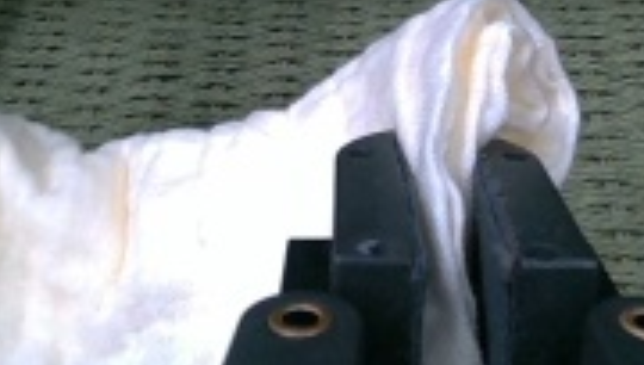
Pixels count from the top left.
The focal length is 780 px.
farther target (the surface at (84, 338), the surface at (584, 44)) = the surface at (584, 44)
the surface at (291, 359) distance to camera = 6.4 cm
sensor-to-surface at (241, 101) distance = 31.7 cm
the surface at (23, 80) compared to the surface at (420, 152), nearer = the surface at (420, 152)
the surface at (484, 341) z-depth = 8.4 cm
